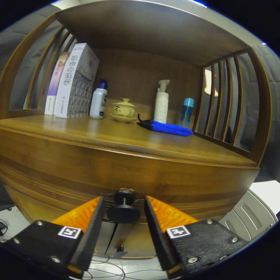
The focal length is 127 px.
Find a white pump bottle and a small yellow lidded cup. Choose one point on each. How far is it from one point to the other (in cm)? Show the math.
White pump bottle: at (161, 103), depth ≈ 37.6 cm
Small yellow lidded cup: at (124, 109), depth ≈ 34.9 cm
Difference in the image plane ≈ 12.5 cm
Depth difference = 37.6 - 34.9 = 2.7 cm
Total distance = sqrt(difference in the image plane^2 + depth difference^2) = sqrt(12.5^2 + 2.7^2) = 12.8 cm
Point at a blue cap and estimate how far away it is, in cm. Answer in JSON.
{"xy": [102, 84], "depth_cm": 32.4}
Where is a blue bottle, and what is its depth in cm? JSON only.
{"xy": [187, 112], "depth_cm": 37.2}
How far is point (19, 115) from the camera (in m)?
0.21
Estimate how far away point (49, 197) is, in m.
0.17
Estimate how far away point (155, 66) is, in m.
0.41
